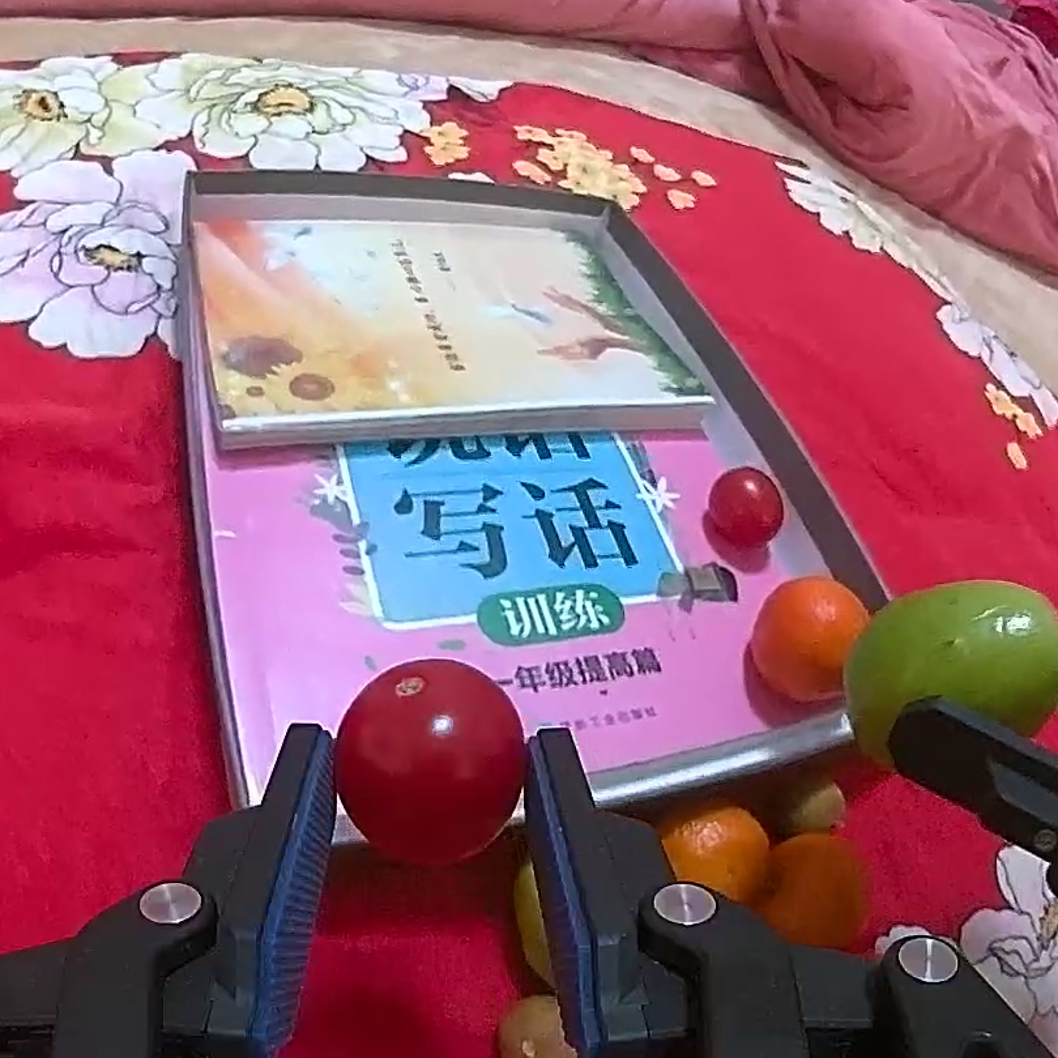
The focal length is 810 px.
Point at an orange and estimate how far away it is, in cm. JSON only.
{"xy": [807, 636], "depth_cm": 23.3}
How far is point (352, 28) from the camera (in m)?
0.581
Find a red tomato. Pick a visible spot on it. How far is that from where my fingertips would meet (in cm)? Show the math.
Where the fingertips would meet: pixel (435, 752), depth ≈ 13.1 cm
Red tomato: pixel (431, 760), depth ≈ 11.0 cm
Ahead = object depth - fingertip depth = 11.0 - 13.1 = -2.1 cm
Right of the fingertips ≈ -0.1 cm
Down from the fingertips ≈ -0.4 cm
Straight-line distance = √(ahead² + right² + down²) = √((-2.1)² + (-0.1)² + (-0.4)²) = 2.1 cm
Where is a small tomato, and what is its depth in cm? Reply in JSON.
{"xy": [745, 506], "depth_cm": 28.1}
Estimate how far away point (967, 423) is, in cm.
38.5
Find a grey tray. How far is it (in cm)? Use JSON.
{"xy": [758, 412], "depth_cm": 31.6}
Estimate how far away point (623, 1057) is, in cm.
6.4
